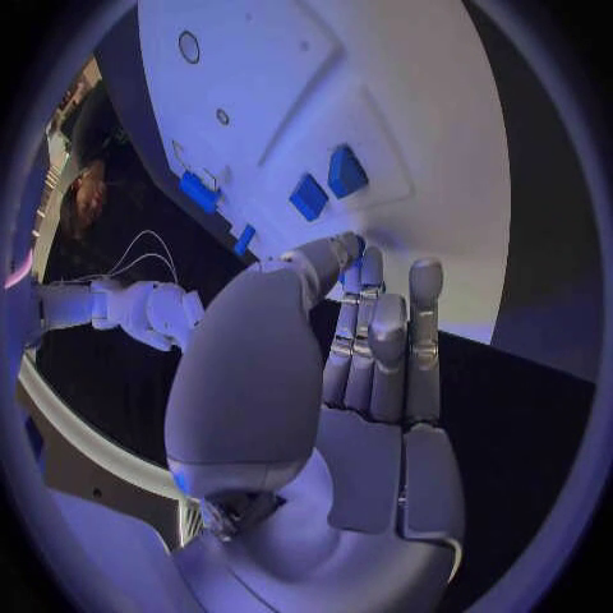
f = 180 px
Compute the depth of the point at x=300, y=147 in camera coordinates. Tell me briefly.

Around 0.090m.

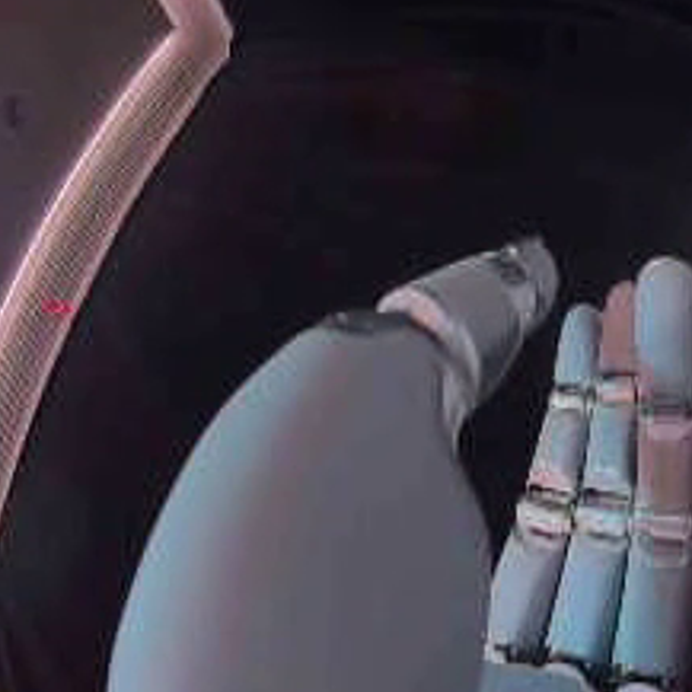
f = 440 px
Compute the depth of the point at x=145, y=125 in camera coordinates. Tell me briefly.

Around 1.683m.

